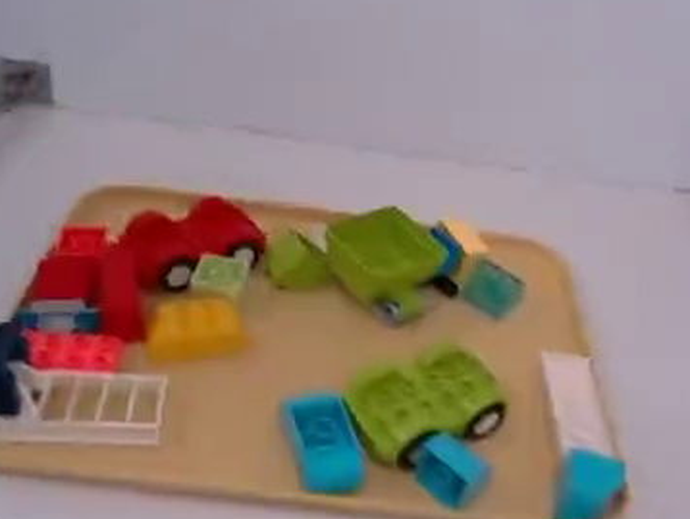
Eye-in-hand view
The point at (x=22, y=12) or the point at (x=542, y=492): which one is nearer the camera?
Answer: It's the point at (x=542, y=492).
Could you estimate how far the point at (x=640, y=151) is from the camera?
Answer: Roughly 706 mm from the viewpoint.
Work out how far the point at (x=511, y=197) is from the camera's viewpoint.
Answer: Somewhere near 679 mm.
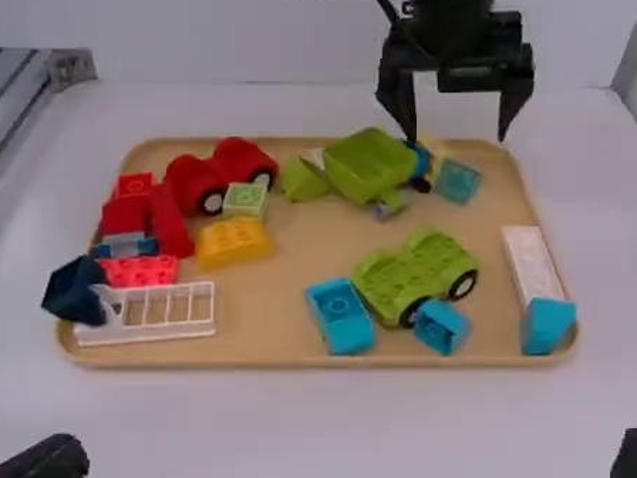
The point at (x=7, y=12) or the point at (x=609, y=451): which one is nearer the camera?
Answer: It's the point at (x=609, y=451).
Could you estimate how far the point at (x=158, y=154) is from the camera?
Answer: Roughly 566 mm from the viewpoint.
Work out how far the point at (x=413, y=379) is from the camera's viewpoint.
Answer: Somewhere near 381 mm.
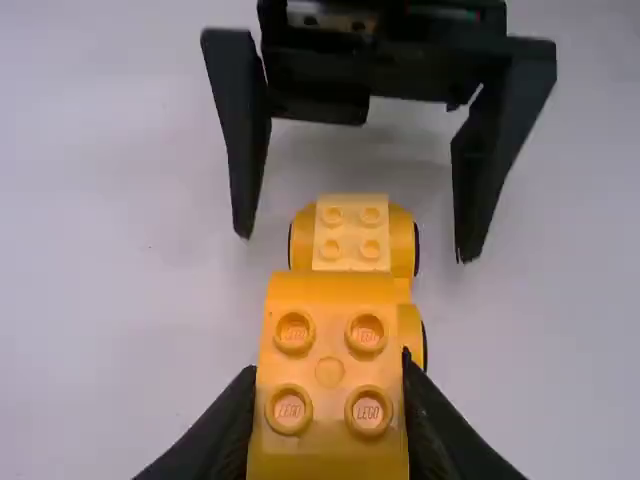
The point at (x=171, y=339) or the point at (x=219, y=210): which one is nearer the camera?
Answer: It's the point at (x=171, y=339).
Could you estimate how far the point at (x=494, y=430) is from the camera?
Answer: Roughly 159 mm from the viewpoint.
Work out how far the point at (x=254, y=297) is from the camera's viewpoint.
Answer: Somewhere near 195 mm.
